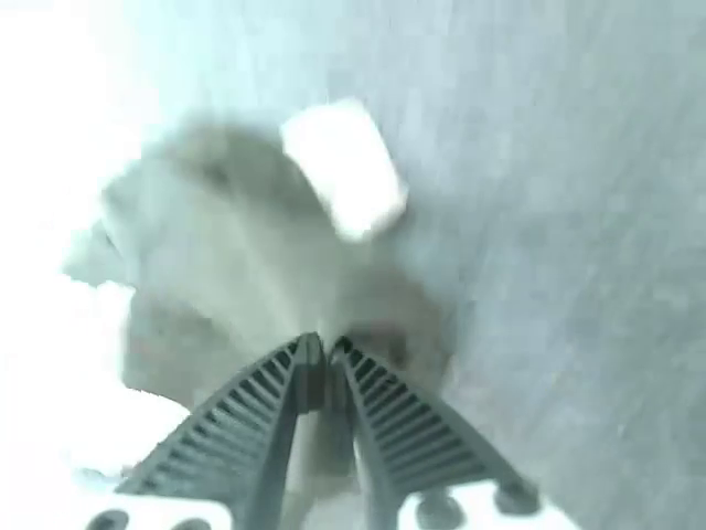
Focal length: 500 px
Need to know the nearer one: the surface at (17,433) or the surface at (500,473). the surface at (500,473)
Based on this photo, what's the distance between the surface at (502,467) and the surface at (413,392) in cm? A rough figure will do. 2 centimeters
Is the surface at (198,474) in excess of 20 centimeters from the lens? no
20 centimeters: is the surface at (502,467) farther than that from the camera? no
